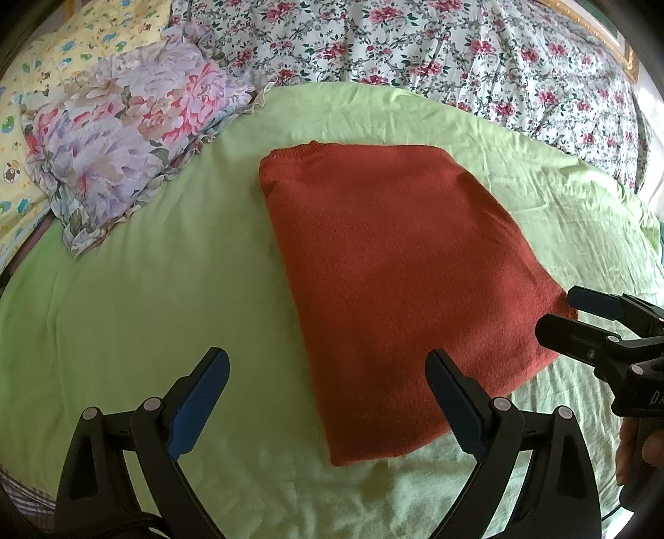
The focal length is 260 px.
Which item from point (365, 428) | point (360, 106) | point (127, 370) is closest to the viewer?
point (365, 428)

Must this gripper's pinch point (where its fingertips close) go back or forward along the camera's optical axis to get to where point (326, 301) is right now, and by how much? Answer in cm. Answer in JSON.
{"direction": "forward", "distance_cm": 2.8}

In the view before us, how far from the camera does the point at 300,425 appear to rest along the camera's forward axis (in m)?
0.153

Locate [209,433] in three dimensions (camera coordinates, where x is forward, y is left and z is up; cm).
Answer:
(14.5, 8.5, -11.2)

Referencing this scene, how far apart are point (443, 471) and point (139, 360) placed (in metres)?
0.258

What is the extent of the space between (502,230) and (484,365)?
0.434ft

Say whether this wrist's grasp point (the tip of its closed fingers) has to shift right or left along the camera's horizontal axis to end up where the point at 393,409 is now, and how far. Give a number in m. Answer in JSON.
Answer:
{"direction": "right", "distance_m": 0.037}

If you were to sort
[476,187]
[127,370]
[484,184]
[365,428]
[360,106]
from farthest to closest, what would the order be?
1. [360,106]
2. [484,184]
3. [476,187]
4. [127,370]
5. [365,428]

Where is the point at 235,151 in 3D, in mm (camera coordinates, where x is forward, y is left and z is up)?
(319, 132, 182)

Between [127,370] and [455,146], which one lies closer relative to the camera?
[127,370]

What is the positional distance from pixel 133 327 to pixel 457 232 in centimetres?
30.7

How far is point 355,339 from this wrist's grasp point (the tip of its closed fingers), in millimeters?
23

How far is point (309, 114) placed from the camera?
35.2 centimetres

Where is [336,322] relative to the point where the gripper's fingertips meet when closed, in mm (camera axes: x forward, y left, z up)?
(21, -5, 8)

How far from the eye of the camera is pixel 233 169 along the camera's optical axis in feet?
0.986

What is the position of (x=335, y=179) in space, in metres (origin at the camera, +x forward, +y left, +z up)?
(0.248, -0.008, 0.100)

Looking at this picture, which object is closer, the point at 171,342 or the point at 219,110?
the point at 171,342

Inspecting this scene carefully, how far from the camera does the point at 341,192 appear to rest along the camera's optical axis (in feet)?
0.759

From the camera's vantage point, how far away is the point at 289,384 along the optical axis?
169mm

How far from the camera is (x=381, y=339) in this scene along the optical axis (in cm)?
14.6

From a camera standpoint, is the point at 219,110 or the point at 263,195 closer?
the point at 263,195

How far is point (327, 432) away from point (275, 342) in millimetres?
80

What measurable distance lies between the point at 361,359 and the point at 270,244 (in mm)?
145

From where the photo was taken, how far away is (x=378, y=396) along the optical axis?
13.0cm

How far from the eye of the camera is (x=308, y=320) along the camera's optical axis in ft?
0.516

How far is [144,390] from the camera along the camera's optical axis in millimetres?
157

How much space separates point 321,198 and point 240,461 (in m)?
0.223
